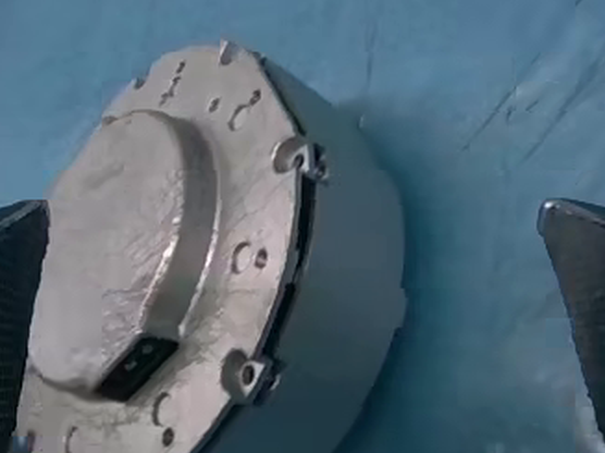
Question: I'd like the distance from the camera to the point at 322,191.
[A] 3.3 centimeters
[B] 6.4 centimeters
[C] 12.5 centimeters
Answer: C

Question: At what distance from the camera does the point at 134,220 appear?
[A] 13.8 centimeters
[B] 26.0 centimeters
Answer: A

Question: Can you estimate how far the point at 444,224 is from the point at 134,220?
[A] 6.1 centimeters
[B] 4.3 centimeters
[C] 3.0 centimeters
Answer: A

Question: How far away does the point at 554,394 sit from the point where this was shot?
[A] 8.7 centimeters
[B] 12.6 centimeters
[C] 18.2 centimeters
Answer: B

Question: depth from camera for the point at 498,244
[A] 14.0 centimeters
[B] 20.2 centimeters
Answer: A

